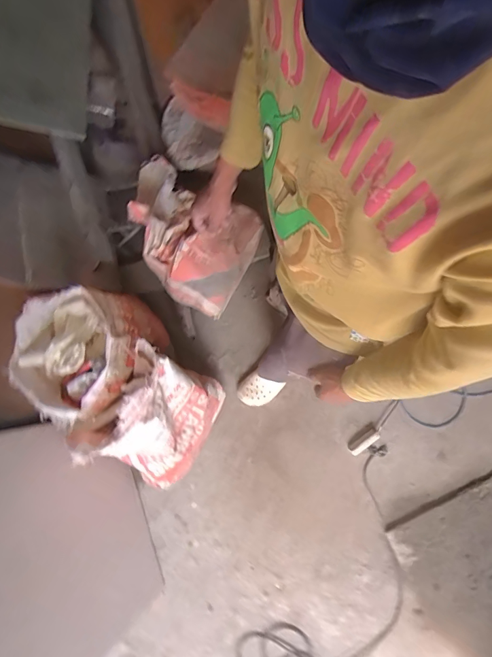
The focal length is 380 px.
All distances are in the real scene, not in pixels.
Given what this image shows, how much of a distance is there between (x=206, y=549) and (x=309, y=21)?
4.529 feet

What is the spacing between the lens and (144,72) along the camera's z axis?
1.470m

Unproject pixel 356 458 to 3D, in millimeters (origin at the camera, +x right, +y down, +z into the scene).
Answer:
(372, 436, 1289)

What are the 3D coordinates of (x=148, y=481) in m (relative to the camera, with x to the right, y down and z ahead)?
(-0.306, 0.481, 1.203)

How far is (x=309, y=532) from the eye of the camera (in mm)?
1250

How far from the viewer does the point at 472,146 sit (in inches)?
6.58

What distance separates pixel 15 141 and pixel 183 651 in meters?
1.729

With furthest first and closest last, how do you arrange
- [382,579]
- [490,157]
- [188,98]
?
1. [382,579]
2. [188,98]
3. [490,157]

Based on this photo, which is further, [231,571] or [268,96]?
[231,571]

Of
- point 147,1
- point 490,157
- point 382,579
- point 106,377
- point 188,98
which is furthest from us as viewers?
point 147,1

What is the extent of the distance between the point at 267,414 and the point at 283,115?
1131 millimetres

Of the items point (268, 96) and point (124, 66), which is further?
point (124, 66)

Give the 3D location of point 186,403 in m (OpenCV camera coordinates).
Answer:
(-0.167, 0.211, 1.074)

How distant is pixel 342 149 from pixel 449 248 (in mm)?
92

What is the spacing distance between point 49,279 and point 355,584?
4.543 ft

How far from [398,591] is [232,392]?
0.802 meters

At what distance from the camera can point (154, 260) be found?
118.8 centimetres

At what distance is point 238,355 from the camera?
138.8 centimetres

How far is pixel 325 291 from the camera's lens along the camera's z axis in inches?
16.94

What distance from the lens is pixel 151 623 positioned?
1.214 m

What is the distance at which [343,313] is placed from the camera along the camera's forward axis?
1.441 ft

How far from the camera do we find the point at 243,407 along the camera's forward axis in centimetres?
133.0

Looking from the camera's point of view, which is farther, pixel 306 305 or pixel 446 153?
pixel 306 305
